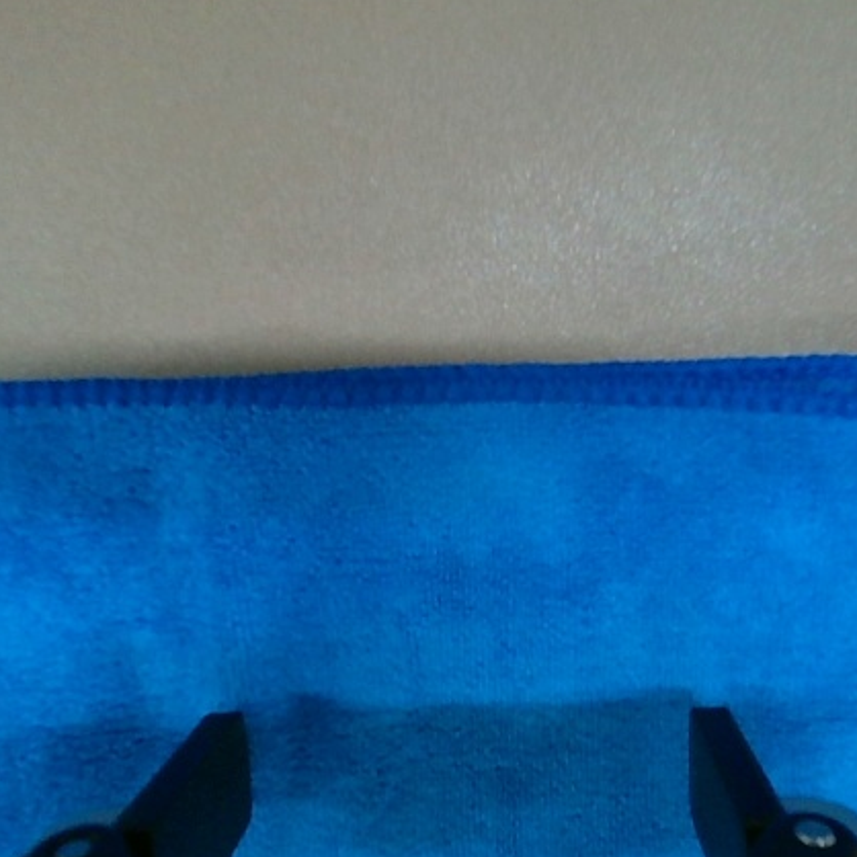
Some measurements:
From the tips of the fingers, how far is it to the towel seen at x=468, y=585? 3.6 cm
